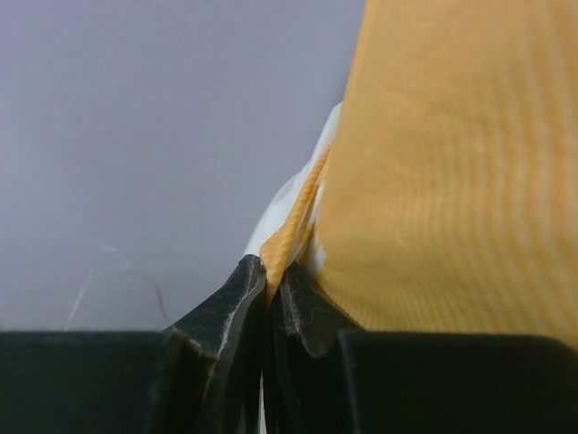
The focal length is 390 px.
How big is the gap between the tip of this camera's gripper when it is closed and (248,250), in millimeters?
575

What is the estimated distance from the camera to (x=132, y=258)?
0.623m

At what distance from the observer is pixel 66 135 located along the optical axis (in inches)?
21.04

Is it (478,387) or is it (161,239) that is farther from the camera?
(161,239)

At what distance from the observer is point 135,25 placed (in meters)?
0.527

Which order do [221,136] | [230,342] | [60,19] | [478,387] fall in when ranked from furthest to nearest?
[221,136], [60,19], [230,342], [478,387]

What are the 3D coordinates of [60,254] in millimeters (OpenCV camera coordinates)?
(-351, 58, 579)

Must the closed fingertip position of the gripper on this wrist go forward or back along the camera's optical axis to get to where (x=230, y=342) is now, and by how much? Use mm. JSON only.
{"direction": "back", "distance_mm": 79}

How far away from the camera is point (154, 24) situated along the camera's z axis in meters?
0.537

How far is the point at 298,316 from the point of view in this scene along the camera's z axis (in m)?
0.087

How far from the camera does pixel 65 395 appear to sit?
0.094ft

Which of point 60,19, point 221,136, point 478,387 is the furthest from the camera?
point 221,136

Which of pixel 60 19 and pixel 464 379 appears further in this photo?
pixel 60 19

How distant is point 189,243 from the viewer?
66.9 cm

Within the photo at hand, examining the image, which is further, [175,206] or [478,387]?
[175,206]

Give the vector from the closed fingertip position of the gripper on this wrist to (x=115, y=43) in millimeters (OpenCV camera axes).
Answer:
(-231, -257, 374)

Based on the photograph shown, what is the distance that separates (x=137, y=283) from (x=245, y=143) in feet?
0.971

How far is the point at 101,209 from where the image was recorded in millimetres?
588

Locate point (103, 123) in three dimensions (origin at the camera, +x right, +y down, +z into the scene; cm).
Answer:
(-26.9, -13.5, 55.0)

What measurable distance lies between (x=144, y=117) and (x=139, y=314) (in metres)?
0.336

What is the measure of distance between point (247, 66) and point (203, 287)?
387mm

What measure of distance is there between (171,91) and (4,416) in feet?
1.982

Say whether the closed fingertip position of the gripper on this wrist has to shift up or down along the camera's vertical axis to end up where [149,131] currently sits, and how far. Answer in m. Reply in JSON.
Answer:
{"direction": "up", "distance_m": 0.148}

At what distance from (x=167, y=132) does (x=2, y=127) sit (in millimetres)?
216

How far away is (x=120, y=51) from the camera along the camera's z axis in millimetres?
529

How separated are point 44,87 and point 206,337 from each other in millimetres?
568

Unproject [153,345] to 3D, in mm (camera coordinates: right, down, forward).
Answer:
(-13, 12, 37)
